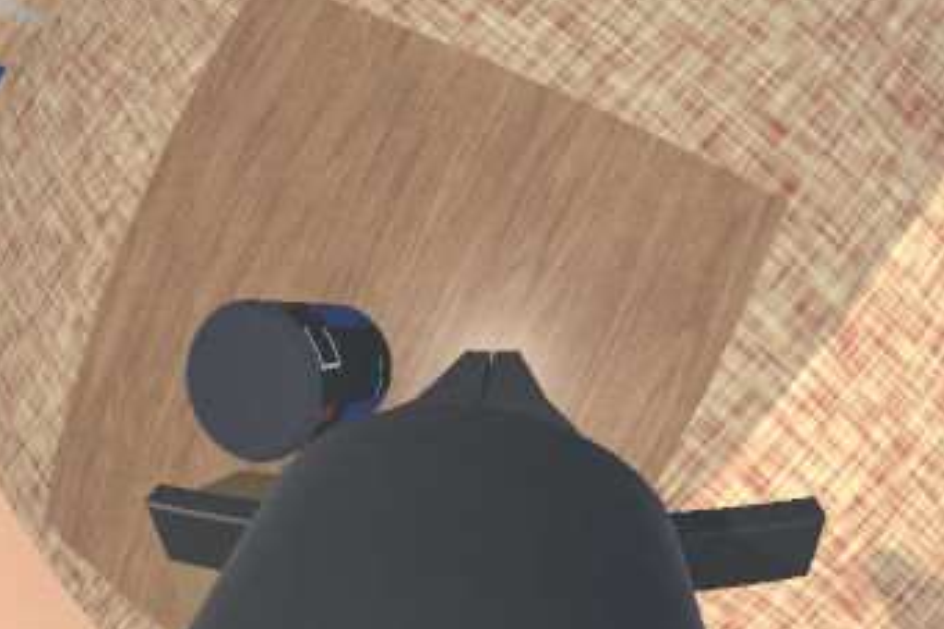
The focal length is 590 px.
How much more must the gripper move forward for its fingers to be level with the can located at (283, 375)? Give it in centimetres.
Roughly 9.1 centimetres.
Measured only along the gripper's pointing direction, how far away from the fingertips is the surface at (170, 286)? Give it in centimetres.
Roughly 21.7 centimetres.
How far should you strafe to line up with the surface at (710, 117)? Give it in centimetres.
11.6 centimetres right.
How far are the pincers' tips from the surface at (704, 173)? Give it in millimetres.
Roughly 247 millimetres.
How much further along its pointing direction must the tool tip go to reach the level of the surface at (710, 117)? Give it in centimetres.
Roughly 23.4 centimetres.
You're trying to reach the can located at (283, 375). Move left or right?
Left.
